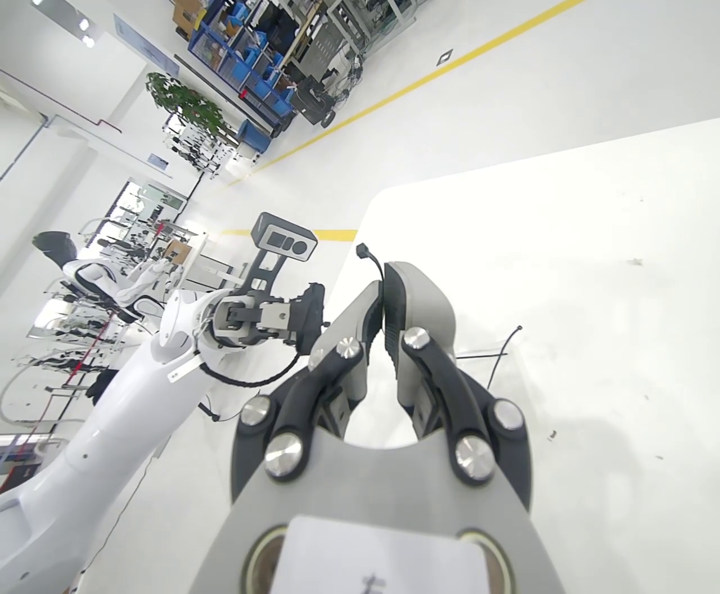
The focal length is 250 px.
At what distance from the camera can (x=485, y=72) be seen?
5.600 feet

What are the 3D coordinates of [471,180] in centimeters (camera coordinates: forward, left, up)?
(48.8, -17.6, 19.0)

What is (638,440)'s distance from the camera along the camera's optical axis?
0.228m

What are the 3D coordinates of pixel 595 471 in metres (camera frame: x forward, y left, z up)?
(0.236, -0.202, -0.183)

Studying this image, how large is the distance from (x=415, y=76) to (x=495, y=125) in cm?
134.0

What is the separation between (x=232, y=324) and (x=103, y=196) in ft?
23.266

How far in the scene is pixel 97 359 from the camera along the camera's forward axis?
3.848 meters

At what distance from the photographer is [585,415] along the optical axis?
25.6cm

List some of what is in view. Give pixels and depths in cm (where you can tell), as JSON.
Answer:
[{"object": "zip tie", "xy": [363, 251]}, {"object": "leafy potted plant", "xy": [184, 104], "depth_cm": 431.5}]

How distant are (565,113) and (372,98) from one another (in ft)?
7.351

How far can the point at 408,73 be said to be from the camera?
96.19 inches

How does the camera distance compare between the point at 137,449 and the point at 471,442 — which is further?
the point at 137,449

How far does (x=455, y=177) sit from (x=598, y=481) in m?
0.494

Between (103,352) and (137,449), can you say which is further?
(103,352)

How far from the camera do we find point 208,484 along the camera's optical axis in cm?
184.4

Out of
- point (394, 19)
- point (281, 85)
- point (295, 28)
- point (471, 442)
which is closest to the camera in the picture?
point (471, 442)

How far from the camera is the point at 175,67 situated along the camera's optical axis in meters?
4.099

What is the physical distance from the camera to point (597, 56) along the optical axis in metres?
1.215
